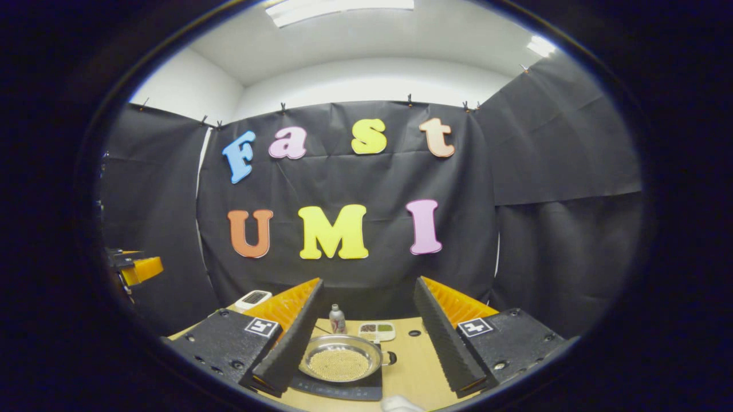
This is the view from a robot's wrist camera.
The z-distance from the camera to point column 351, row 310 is 864 mm.
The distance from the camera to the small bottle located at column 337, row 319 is 613 mm.
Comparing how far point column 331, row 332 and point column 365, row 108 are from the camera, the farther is point column 365, row 108.
